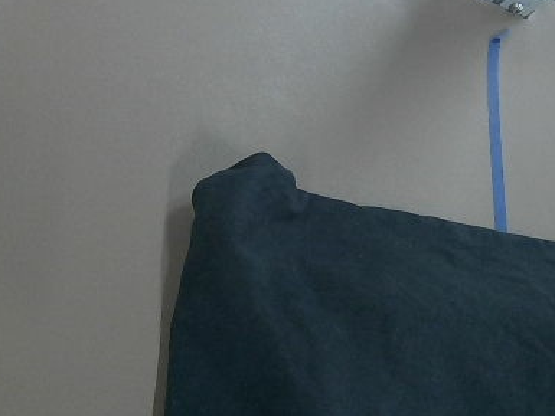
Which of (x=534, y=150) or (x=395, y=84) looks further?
(x=534, y=150)

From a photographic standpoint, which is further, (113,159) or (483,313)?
(483,313)

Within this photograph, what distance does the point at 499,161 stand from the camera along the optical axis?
0.44m

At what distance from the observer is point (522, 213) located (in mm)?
433

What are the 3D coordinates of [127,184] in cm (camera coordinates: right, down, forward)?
(-7.2, -1.1, 32.5)

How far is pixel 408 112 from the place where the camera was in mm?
416

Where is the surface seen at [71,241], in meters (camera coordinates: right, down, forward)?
(-0.092, 0.015, 0.305)

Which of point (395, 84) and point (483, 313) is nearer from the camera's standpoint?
point (483, 313)

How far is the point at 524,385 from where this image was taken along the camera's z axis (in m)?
0.38

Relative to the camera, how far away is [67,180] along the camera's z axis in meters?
0.31

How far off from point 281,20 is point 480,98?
148 mm

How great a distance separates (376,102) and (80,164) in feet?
0.60

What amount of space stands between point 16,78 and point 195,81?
0.09 m

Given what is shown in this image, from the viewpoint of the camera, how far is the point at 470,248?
40.0 cm

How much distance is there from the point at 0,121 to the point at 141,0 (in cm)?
10.3

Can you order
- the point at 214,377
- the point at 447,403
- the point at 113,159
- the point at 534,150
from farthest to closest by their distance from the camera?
the point at 534,150
the point at 447,403
the point at 113,159
the point at 214,377

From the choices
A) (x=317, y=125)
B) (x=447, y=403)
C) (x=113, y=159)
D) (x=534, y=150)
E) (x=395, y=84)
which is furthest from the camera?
(x=534, y=150)

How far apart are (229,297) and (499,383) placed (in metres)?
0.17

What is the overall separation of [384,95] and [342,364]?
6.72 inches

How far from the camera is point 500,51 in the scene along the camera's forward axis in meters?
0.47

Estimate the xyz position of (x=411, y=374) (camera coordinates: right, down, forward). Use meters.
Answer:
(0.071, 0.089, 0.351)

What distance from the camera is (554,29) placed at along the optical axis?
50.5 cm

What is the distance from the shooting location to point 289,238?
1.142 feet
